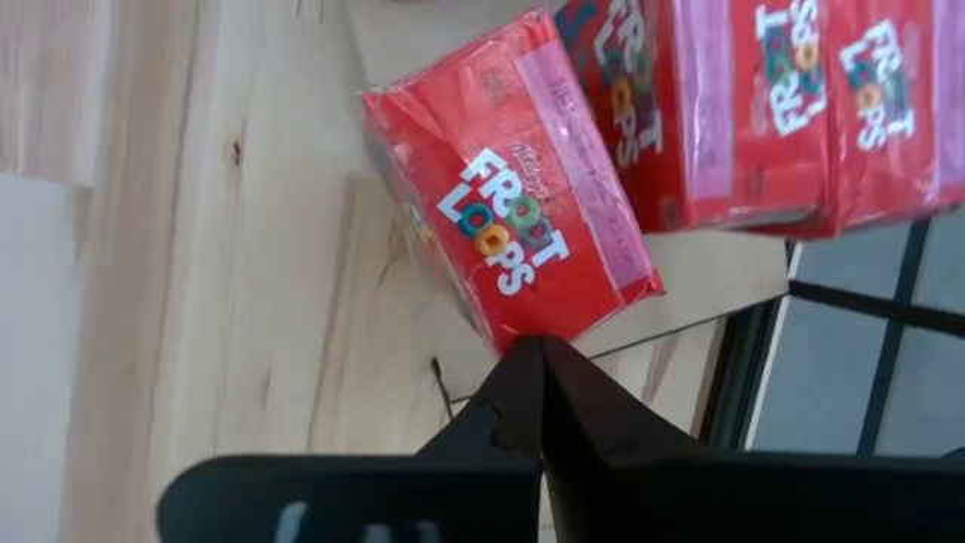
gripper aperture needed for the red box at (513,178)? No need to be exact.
4 cm
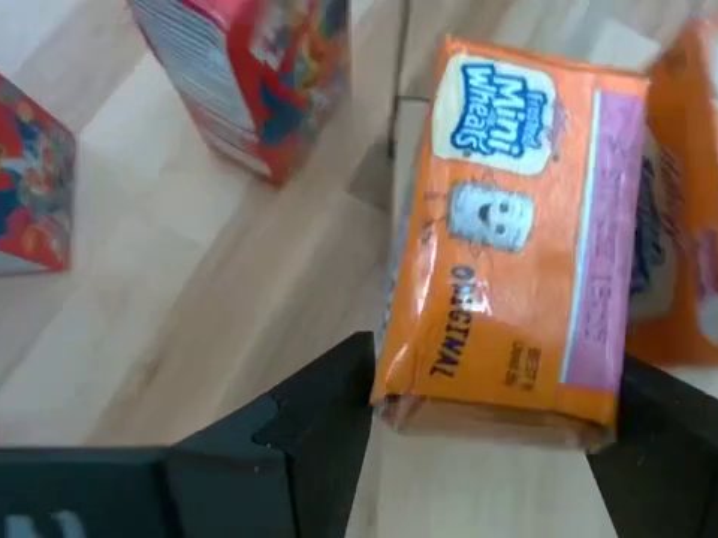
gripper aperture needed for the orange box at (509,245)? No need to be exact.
4 cm
